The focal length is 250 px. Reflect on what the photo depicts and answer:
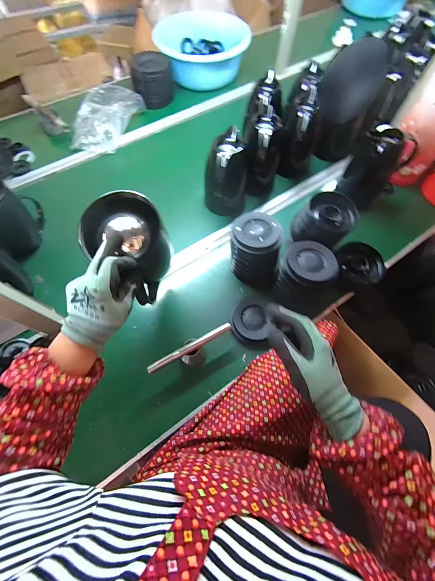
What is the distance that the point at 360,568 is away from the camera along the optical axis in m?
0.226

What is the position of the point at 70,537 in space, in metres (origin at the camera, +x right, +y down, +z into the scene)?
(-0.117, 0.197, 0.198)

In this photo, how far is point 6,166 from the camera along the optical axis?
80.7cm

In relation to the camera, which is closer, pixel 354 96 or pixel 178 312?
pixel 178 312

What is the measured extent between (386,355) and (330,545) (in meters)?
0.904

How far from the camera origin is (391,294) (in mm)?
908

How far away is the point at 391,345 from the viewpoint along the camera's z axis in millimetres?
937

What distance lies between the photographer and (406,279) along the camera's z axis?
2.807ft

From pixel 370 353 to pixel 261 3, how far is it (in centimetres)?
209.3

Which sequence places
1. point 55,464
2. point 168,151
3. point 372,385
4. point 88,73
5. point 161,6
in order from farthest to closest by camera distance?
point 161,6 → point 88,73 → point 168,151 → point 372,385 → point 55,464

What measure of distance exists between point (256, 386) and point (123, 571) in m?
0.336

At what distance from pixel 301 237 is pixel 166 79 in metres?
0.858

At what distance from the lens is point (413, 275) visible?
832mm

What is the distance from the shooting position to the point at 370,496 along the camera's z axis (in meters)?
0.277

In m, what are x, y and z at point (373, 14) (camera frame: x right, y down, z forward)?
(0.891, -1.578, 1.419)

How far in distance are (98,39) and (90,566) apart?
296.0 cm

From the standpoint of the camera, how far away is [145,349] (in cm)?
61.9

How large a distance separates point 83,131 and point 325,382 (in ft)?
3.497

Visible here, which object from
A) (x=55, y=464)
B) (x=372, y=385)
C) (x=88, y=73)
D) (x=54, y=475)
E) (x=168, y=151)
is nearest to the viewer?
(x=54, y=475)

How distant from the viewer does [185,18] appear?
3.540ft

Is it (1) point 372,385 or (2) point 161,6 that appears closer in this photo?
(1) point 372,385

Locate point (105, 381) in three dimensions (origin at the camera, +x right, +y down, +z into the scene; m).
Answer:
(-0.254, 0.206, 0.560)

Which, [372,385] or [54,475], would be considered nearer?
[54,475]
